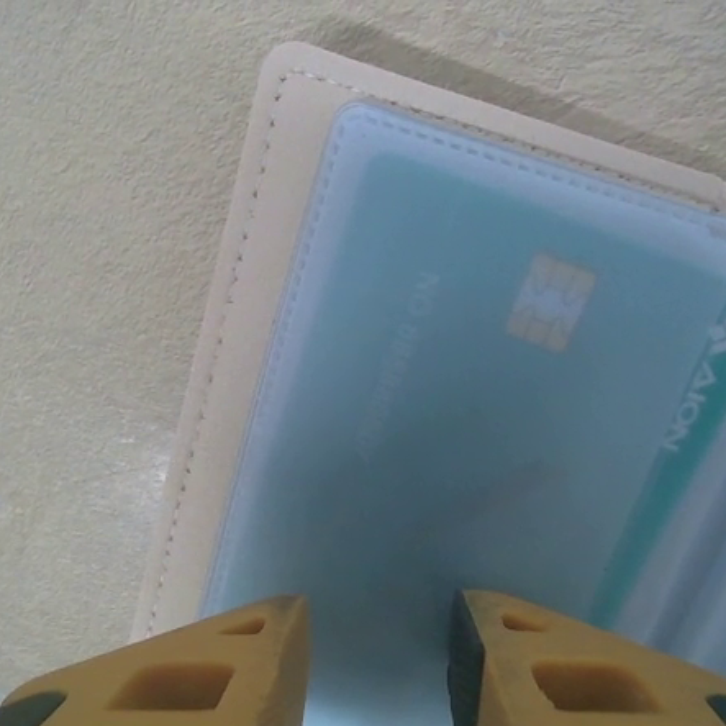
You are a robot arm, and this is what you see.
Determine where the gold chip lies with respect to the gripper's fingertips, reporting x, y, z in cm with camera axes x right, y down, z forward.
(2.2, -4.5, -0.8)
